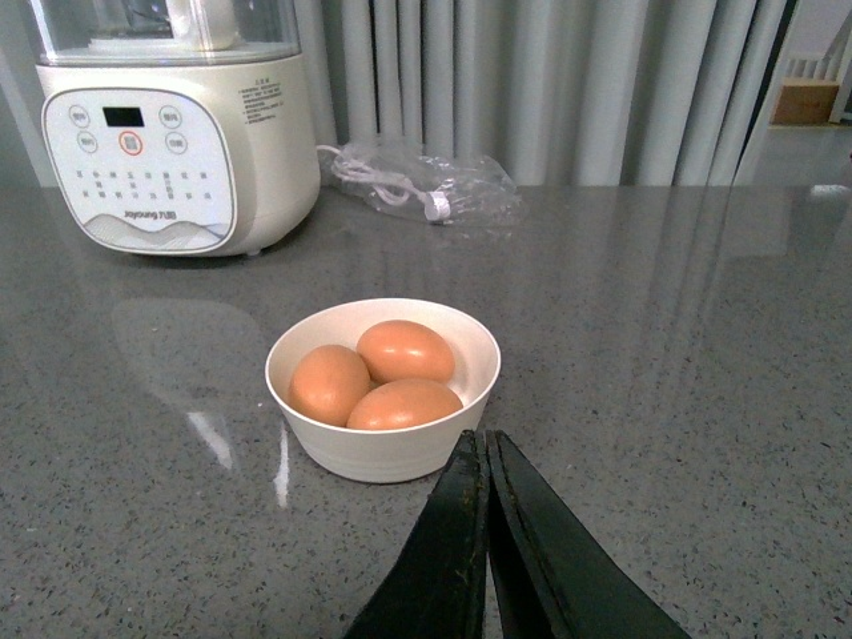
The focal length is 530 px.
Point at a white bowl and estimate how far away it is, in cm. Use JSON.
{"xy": [409, 453], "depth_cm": 23.7}
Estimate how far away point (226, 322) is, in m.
0.399
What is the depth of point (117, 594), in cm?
21.2
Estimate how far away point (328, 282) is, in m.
0.458
